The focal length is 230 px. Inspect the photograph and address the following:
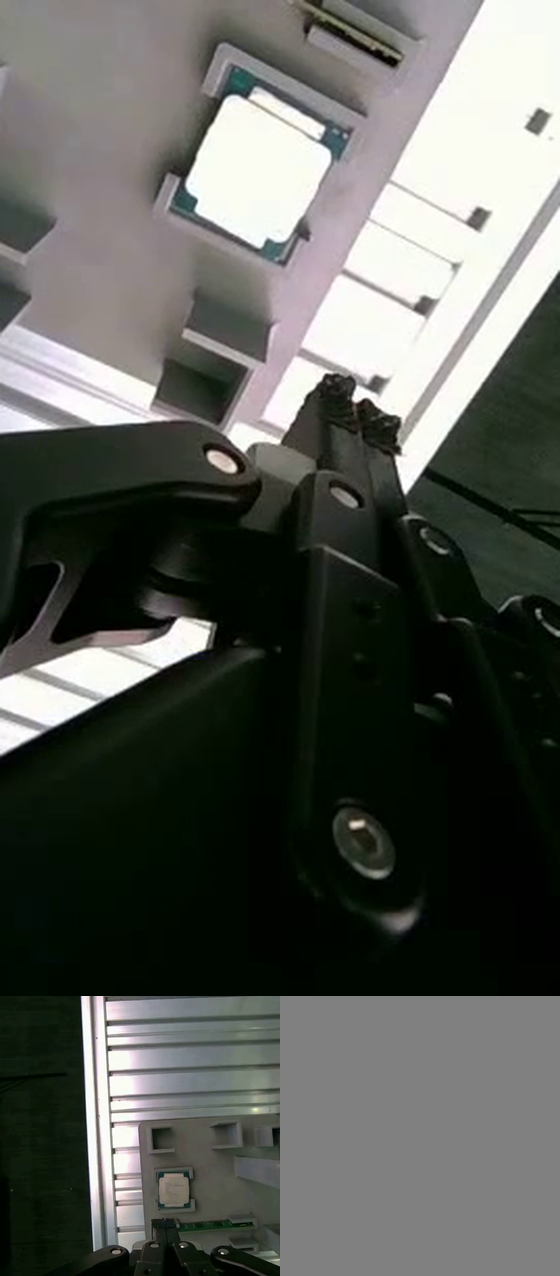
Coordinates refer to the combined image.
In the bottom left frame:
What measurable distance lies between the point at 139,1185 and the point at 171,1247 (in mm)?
240

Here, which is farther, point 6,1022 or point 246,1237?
point 6,1022

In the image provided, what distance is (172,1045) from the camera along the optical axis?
36.2 centimetres

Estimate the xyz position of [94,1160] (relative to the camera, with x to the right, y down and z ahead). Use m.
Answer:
(-0.069, 0.037, 0.356)

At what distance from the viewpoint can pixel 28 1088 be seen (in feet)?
4.042

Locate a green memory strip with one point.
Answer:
(209, 1224)

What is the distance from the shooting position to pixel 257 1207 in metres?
0.342

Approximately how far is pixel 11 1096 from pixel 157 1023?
1.115m

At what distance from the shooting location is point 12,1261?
3.874ft

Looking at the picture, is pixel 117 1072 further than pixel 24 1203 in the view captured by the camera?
No

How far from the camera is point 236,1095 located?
14.03 inches

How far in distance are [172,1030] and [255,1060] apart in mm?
139

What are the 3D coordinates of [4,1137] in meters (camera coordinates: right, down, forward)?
(-0.702, 0.011, 1.220)

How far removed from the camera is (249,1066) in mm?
359

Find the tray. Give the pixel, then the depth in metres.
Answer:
[216, 1166], 0.345 metres

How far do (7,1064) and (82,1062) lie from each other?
0.393 meters

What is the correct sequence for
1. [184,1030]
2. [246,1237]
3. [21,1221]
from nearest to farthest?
[246,1237] < [184,1030] < [21,1221]

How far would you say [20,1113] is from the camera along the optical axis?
122.6 cm

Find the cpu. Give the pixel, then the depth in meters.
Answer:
(173,1190), 0.330 meters

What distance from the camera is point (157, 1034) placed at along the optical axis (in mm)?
363
